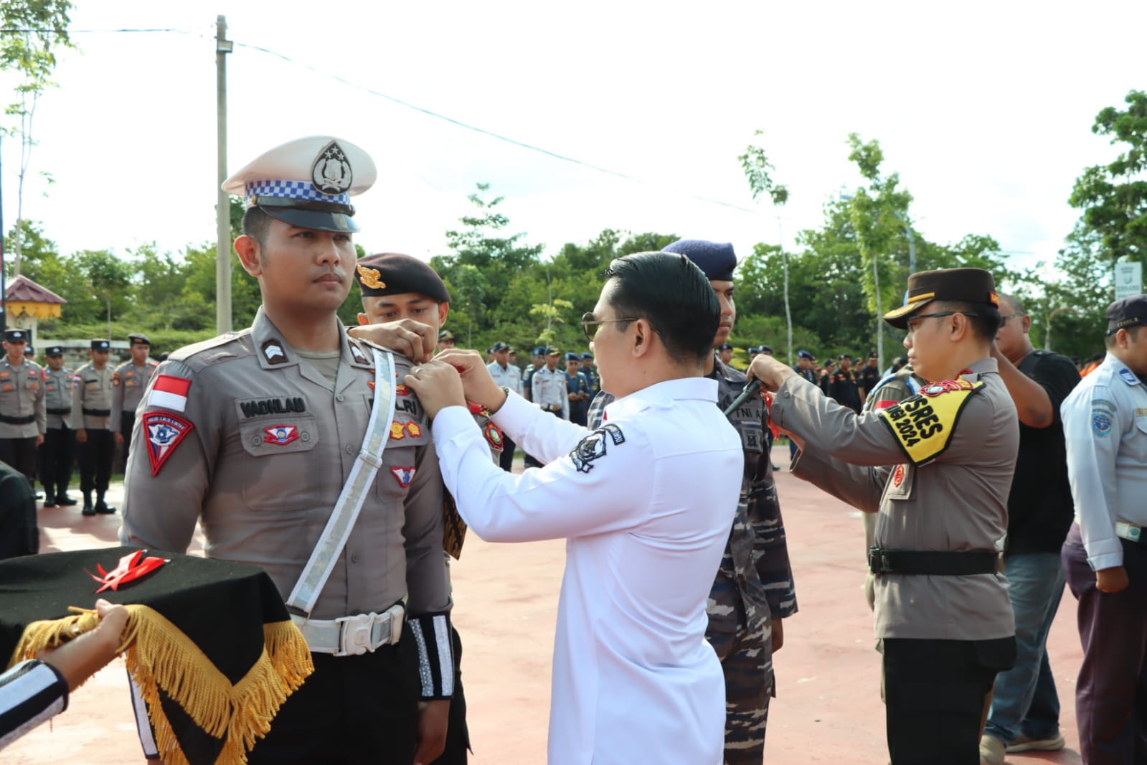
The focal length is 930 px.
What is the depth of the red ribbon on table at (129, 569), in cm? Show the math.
Edges: (95, 581), (162, 557)
True size ≈ 11.5 cm
Apparent size = √((162 - 95)² + (581 - 557)²) = 71 px
Distance = focal length · true size / apparent size = 930 · 11.5 / 71 = 150.6 cm
